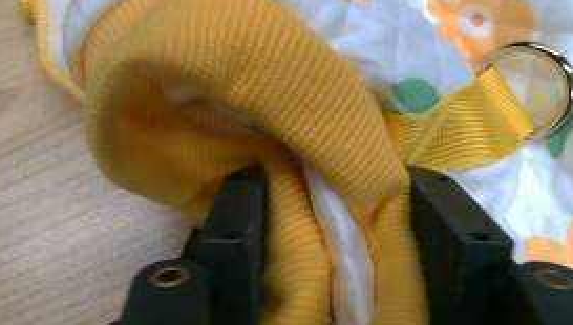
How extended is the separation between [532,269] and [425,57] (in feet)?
0.141

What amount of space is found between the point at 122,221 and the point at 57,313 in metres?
0.025

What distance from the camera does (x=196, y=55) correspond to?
69 mm

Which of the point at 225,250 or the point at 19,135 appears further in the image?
the point at 19,135

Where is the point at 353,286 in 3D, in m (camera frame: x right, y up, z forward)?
(0.012, -0.023, 0.083)

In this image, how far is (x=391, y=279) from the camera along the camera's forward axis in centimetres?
7.9

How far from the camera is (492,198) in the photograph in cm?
9.9

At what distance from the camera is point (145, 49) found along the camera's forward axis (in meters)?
0.069

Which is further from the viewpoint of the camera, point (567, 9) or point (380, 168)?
point (567, 9)

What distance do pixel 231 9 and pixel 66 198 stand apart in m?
0.068

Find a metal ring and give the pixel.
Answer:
(529, 84)

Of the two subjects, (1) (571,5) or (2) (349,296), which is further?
(1) (571,5)

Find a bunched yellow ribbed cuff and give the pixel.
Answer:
(265, 63)

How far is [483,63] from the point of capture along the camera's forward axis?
117mm

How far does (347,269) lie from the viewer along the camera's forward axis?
0.085 meters

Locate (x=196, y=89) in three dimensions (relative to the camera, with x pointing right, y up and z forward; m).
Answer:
(-0.015, 0.012, 0.075)

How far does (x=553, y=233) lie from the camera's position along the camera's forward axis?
109mm

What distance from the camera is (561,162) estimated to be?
11.1cm

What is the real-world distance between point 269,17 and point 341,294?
0.166 ft
